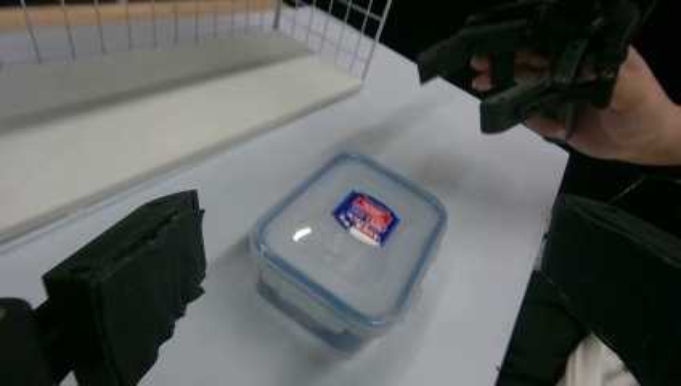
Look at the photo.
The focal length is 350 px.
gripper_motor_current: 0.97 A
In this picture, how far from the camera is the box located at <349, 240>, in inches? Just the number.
8
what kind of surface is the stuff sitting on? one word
Table
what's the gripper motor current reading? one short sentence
The gripper motor current is 0.97 A.
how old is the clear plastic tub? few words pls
Can't tell from a photo.
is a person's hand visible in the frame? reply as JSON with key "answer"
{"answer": "yes"}
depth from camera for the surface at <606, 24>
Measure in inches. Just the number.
9
